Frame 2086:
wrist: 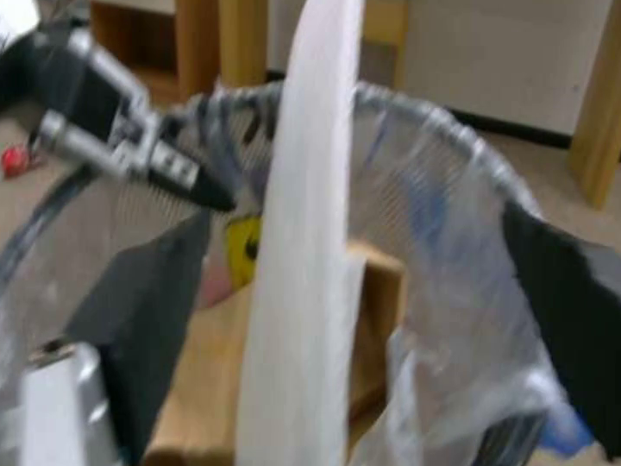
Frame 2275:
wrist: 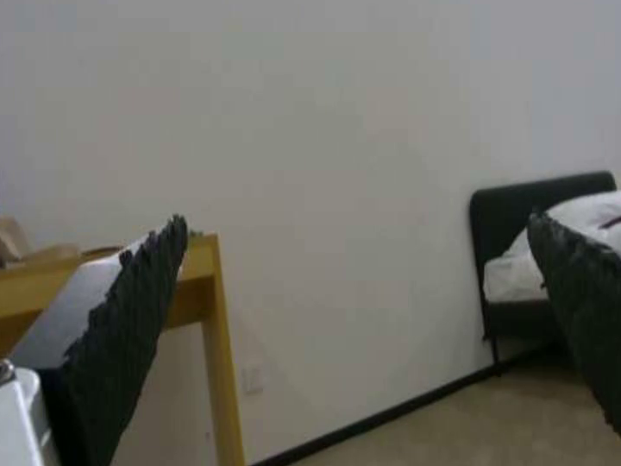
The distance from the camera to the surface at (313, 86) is seven feet.
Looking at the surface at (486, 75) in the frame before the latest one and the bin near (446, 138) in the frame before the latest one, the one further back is the surface at (486, 75) in the frame before the latest one.
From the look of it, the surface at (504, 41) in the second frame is nine feet from the camera.
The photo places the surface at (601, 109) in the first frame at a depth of four feet.
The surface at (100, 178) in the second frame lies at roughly six feet from the camera.
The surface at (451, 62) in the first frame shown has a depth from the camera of six feet.
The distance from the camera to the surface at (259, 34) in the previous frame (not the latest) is six feet.
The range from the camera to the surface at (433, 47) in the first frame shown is six feet.
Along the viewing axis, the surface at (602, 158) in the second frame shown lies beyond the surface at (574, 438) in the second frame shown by five feet.
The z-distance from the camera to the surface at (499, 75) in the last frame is eight feet.
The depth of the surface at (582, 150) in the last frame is nine feet.
